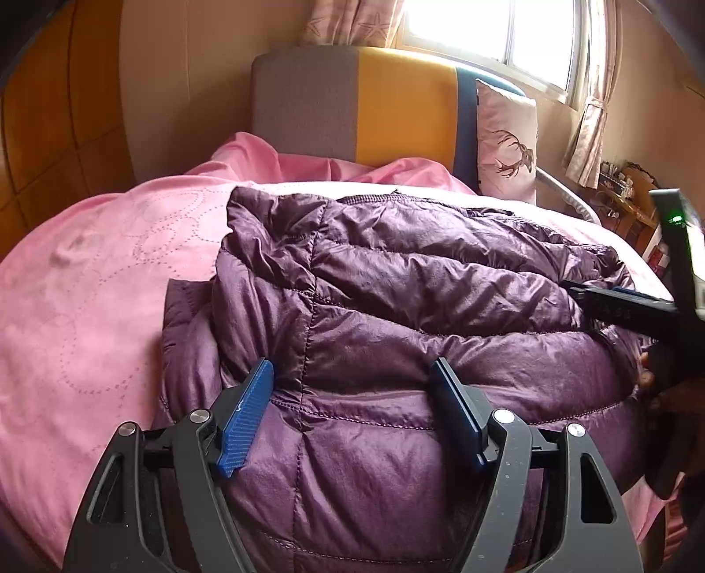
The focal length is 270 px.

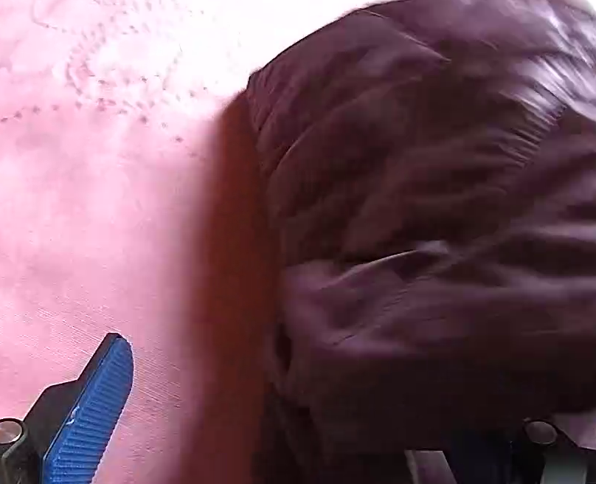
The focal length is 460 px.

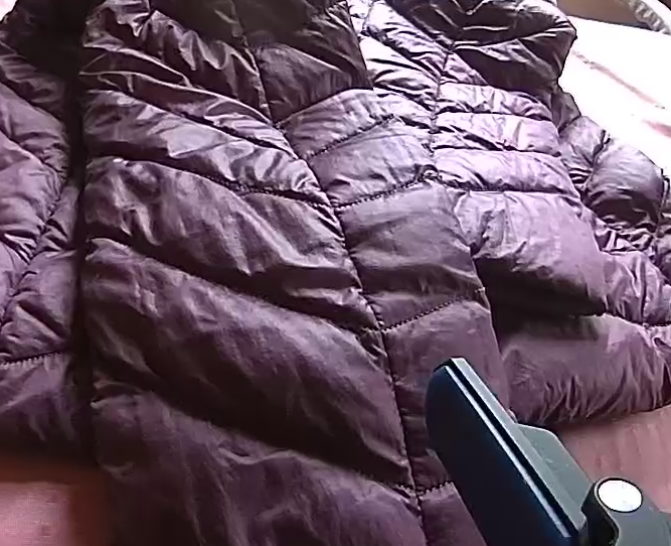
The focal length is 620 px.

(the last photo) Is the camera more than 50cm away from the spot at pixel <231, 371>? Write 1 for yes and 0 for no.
0

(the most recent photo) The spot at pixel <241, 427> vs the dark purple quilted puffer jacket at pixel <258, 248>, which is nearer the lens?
the spot at pixel <241, 427>

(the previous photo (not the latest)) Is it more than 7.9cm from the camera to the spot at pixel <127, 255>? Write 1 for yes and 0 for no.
1

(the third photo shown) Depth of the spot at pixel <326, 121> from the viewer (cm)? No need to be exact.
around 31cm

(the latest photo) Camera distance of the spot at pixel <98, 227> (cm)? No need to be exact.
around 24cm

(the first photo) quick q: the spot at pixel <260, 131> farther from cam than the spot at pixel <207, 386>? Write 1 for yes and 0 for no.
1

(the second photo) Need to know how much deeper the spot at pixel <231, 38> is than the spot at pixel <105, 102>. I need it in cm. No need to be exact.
around 4cm

